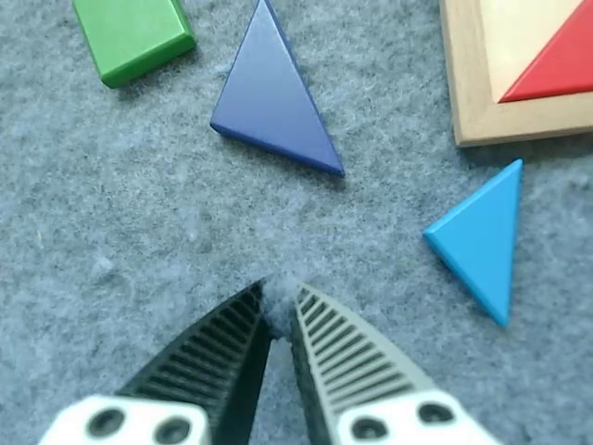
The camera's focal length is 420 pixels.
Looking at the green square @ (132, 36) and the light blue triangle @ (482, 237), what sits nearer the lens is the light blue triangle.
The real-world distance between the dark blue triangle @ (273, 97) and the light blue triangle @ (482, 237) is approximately 2.9 inches.
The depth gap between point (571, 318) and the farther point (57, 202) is 1.2 inches.
